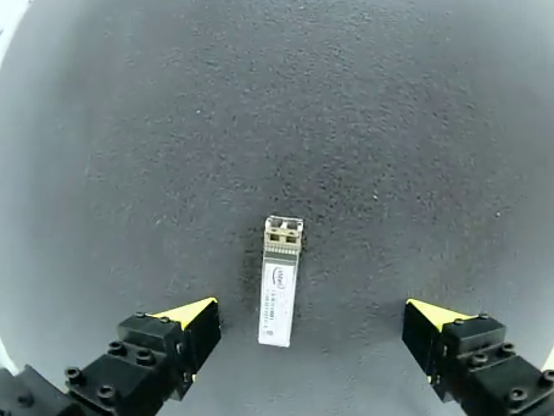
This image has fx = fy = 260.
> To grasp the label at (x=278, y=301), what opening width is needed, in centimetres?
The label at (x=278, y=301) is approximately 1.3 cm in width.
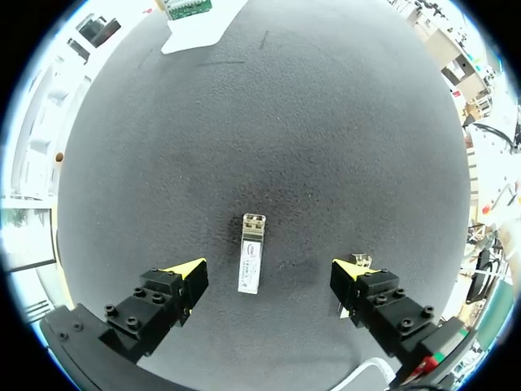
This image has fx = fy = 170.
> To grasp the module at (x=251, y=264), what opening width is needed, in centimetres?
The module at (x=251, y=264) is approximately 1.4 cm in width.
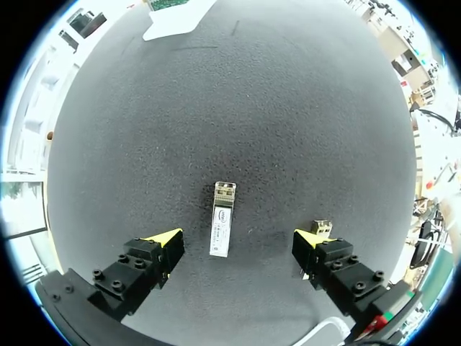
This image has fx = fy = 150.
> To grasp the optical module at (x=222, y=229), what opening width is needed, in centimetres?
The optical module at (x=222, y=229) is approximately 1.3 cm in width.
